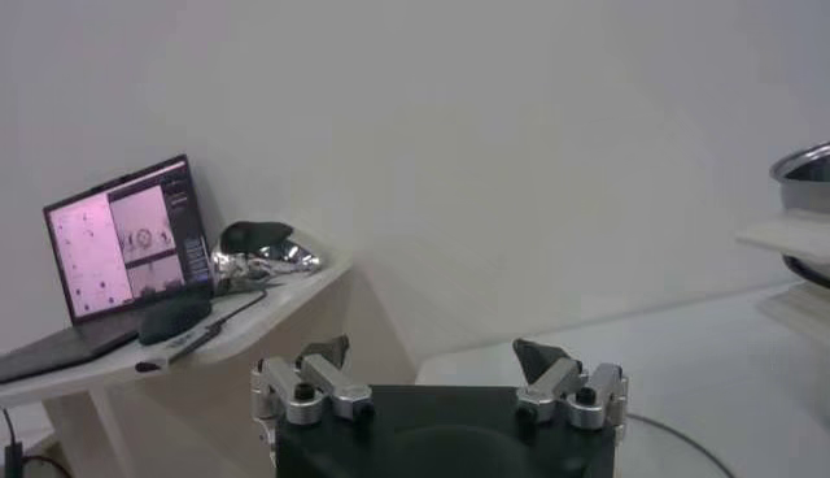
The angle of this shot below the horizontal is 9 degrees.
